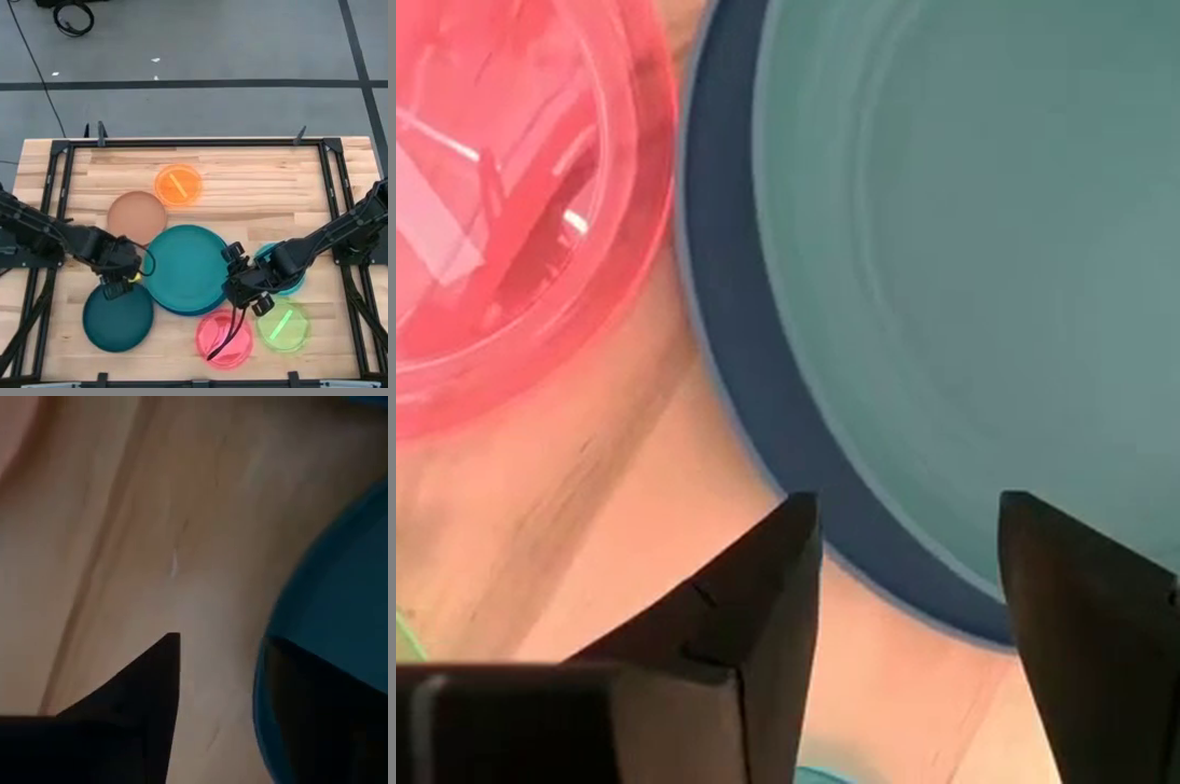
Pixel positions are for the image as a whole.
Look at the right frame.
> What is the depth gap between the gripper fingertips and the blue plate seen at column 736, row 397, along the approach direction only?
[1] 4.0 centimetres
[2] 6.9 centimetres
[2]
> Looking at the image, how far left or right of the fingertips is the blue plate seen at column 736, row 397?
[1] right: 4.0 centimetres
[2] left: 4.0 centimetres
[2]
